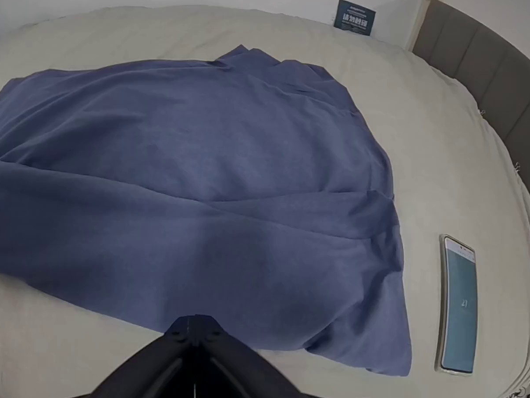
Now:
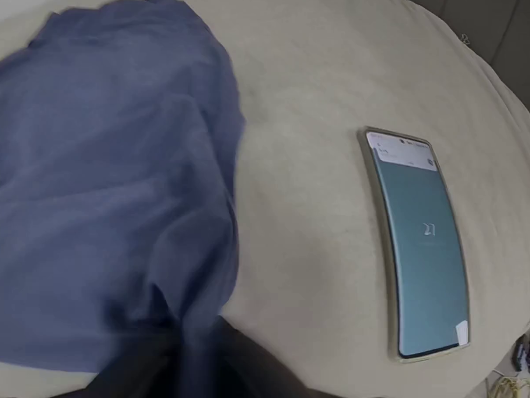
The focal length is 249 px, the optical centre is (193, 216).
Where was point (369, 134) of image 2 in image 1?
[445, 239]
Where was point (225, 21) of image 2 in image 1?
[370, 116]
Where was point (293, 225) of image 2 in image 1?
[407, 283]
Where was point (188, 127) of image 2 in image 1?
[367, 208]
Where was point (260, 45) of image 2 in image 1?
[394, 151]
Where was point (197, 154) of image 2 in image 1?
[372, 228]
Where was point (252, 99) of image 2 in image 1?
[393, 197]
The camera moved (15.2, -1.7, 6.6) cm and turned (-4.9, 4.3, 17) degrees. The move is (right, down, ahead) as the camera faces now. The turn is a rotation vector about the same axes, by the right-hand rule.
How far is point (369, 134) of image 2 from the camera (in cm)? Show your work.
Same point in image 1: (445, 239)
Lens distortion: too large to triangulate
Depth ~ 15.5 cm
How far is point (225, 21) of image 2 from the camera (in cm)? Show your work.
Same point in image 1: (370, 116)
Lens distortion: too large to triangulate
Depth ~ 23.5 cm
